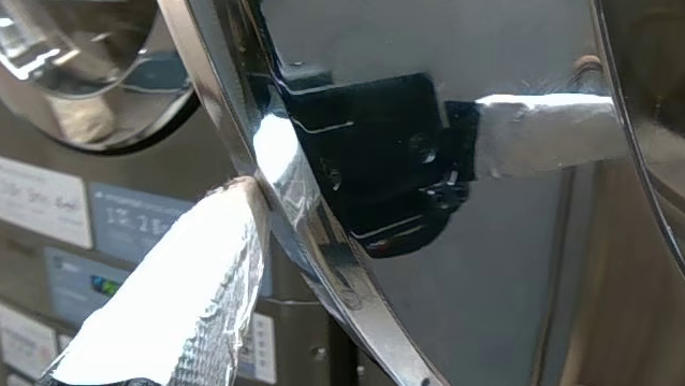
Question: At what distance from the camera does point [18, 303] appear (cm)? Reply in plain English.
Answer: About 111cm.

Question: Does point [111, 32] or point [31, 323] sit farther from the camera? Reply in plain English.
Answer: Looks like point [31, 323].

Question: Estimate the distance from the camera to point [115, 33]. I need it in cm. Reply in plain English.
Answer: Its depth is about 85cm.

Question: Range to point [76, 123] (cm)? Reply in plain English.
Answer: Roughly 90cm from the viewpoint.

